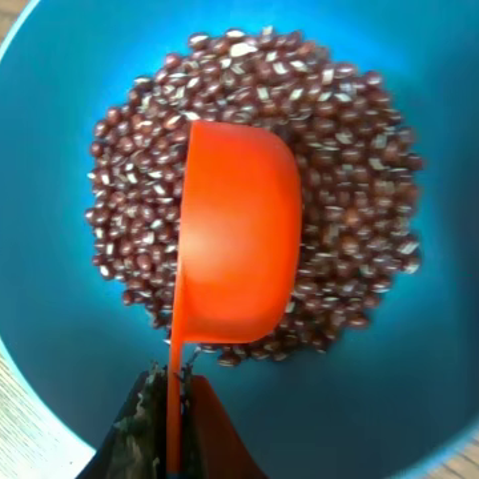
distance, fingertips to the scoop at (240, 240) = 1.4 inches
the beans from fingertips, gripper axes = 2.3 inches right / 0.8 inches up / 2.8 inches forward
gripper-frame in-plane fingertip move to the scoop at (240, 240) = 0.5 inches right / 1.2 inches up
